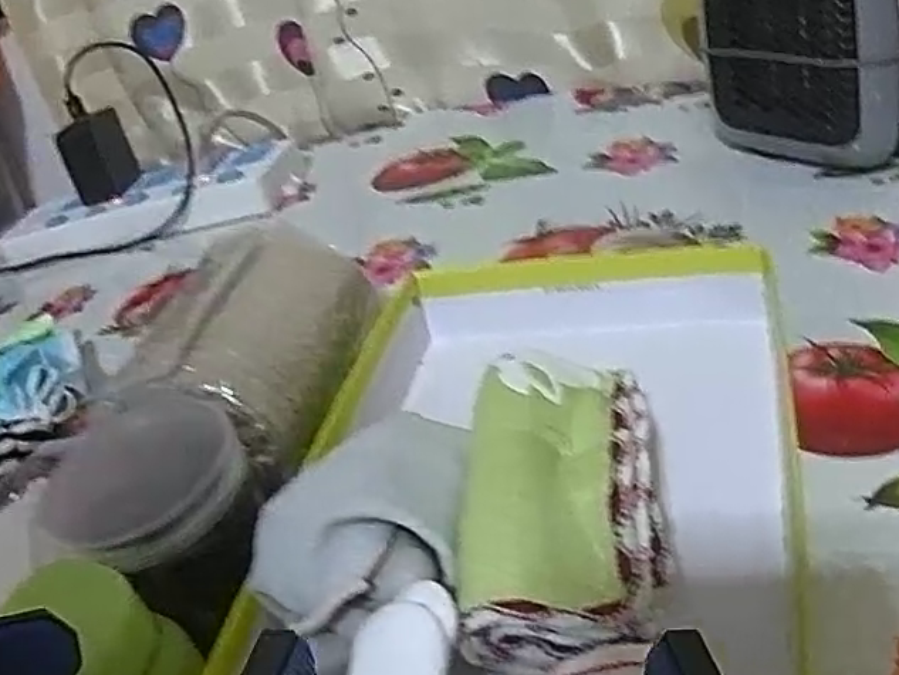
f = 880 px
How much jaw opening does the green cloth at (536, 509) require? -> 1.6 in, roughly.
